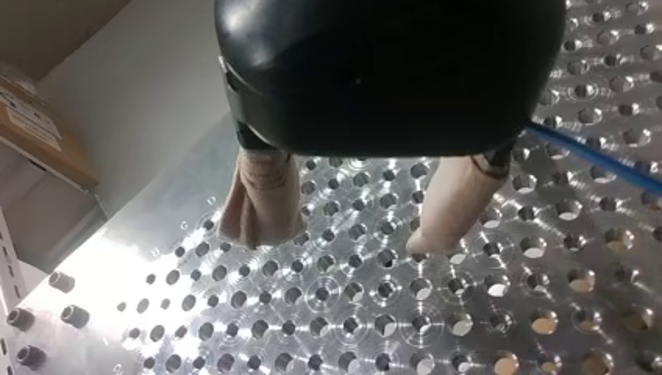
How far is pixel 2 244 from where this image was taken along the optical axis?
2.569 feet

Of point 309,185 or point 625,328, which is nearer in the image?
point 625,328

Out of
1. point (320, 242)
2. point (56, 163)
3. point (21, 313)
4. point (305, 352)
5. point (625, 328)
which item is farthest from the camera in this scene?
point (56, 163)

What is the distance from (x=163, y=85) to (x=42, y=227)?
60.1 cm

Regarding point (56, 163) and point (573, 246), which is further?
point (56, 163)

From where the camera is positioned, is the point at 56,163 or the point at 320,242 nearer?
the point at 320,242

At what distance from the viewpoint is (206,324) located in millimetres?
220

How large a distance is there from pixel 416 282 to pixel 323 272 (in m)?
0.042

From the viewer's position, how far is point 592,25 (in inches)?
8.62

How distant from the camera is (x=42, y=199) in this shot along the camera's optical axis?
4.314ft

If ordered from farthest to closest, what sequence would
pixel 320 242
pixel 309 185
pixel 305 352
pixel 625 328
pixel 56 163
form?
pixel 56 163 → pixel 309 185 → pixel 320 242 → pixel 305 352 → pixel 625 328

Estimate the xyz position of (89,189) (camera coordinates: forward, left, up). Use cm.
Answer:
(139.6, 72.3, 3.6)

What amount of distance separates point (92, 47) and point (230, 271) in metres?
2.144

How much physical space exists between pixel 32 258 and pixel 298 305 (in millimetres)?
1455

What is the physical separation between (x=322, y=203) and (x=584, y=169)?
11.3 cm

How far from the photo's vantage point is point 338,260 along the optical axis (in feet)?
0.687

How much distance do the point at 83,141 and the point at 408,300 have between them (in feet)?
5.676

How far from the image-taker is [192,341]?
0.715ft

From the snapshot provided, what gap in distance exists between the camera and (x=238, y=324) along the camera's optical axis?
8.40 inches

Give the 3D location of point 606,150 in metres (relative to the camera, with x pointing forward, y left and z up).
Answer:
(0.186, -0.106, 0.020)

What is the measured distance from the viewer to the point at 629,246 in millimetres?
165

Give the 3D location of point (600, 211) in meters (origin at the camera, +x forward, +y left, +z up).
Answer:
(0.175, -0.097, -0.003)

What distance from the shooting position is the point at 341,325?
0.634 feet
